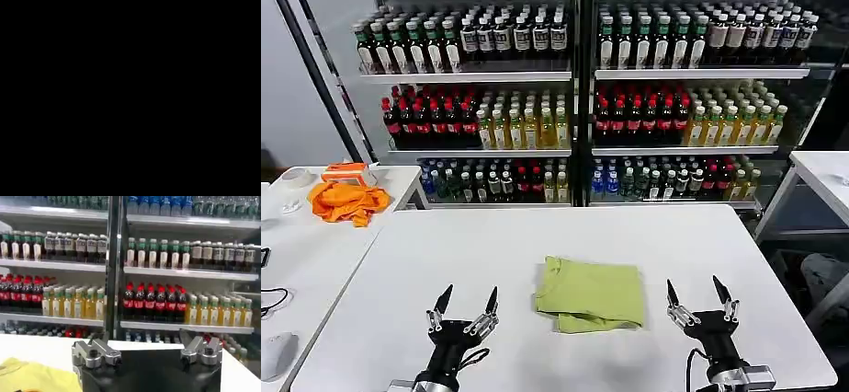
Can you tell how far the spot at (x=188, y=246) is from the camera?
roughly 115 centimeters
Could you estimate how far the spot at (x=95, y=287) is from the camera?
roughly 131 centimeters
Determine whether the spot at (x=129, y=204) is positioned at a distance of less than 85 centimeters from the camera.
no
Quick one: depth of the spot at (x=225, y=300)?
roughly 113 centimeters
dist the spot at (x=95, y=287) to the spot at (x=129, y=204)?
roughly 62 centimeters
